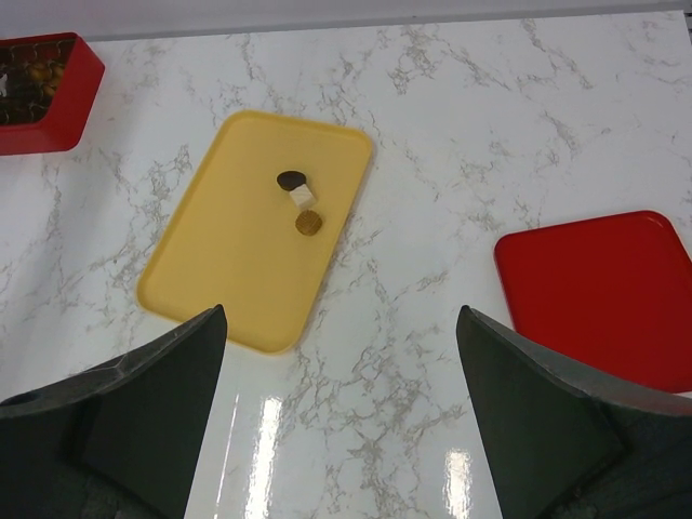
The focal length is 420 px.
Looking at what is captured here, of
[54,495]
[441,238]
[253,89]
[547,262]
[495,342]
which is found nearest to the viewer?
[54,495]

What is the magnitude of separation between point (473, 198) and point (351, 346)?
225 millimetres

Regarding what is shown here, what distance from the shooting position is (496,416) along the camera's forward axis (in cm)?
11.1

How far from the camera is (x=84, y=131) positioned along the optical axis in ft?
2.13

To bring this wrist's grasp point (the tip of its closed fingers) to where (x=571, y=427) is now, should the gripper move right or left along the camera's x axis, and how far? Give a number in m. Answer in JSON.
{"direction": "right", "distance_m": 0.042}

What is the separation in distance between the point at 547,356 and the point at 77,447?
9.6 cm

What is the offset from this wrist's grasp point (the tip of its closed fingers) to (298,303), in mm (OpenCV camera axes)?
(-50, 28, 332)

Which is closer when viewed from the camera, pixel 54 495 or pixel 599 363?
pixel 54 495

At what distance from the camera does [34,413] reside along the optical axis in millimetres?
63

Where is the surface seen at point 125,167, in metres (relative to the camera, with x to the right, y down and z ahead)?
(-0.316, -0.136, 0.606)

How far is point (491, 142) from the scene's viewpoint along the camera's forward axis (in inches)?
20.74

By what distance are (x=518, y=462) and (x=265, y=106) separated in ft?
1.96

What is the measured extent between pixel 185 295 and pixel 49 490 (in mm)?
467

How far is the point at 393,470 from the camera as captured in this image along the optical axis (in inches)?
15.86

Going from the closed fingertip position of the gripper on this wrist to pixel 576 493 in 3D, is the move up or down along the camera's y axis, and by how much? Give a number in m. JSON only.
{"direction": "down", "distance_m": 0.020}

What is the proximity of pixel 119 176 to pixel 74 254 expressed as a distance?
4.95 inches

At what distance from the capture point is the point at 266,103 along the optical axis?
611 mm

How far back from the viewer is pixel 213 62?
2.174 feet

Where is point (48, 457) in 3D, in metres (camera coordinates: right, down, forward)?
(-0.043, 0.029, 0.061)

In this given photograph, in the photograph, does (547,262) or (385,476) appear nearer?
(385,476)

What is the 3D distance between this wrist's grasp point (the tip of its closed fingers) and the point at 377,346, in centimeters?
31.2

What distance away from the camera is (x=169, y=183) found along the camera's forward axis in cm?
58.2

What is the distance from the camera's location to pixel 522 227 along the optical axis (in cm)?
47.6

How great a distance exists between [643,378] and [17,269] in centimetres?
75.2

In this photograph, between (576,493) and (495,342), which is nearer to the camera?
(576,493)

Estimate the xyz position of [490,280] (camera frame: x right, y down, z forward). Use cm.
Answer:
(15.9, 2.2, 45.9)

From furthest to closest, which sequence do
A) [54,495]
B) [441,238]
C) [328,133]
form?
1. [328,133]
2. [441,238]
3. [54,495]
